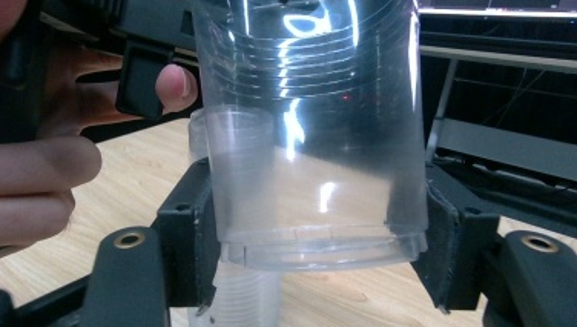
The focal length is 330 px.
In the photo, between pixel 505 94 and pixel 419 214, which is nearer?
pixel 419 214

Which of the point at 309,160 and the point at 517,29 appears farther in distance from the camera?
the point at 517,29

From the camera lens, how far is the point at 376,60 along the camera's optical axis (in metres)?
0.072

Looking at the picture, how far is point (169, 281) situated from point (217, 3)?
0.063 meters

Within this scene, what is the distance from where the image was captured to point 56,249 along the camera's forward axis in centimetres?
33.9

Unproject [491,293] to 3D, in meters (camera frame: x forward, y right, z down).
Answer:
(0.073, 0.044, 0.028)

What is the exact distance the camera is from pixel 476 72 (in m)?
1.615

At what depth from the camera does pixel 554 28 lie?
1298mm

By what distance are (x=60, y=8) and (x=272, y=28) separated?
87 millimetres

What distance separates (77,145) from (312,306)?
0.795 ft

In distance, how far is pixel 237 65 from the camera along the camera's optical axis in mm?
73

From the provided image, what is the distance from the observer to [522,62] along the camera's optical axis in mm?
921

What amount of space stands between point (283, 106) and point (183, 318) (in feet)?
0.874

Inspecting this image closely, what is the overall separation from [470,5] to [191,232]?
1.692m

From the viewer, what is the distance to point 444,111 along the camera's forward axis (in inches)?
62.91

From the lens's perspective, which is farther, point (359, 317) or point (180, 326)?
point (359, 317)

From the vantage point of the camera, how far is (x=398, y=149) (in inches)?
2.99

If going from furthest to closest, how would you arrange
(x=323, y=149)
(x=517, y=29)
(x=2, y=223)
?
1. (x=517, y=29)
2. (x=2, y=223)
3. (x=323, y=149)

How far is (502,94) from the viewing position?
166.6 cm

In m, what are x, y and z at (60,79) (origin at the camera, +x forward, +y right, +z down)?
(0.151, -0.106, -0.039)

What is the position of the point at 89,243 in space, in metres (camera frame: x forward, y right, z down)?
(0.351, -0.215, 0.086)

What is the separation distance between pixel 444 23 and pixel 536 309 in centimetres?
167.0

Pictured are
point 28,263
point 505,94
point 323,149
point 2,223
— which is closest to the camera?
point 323,149
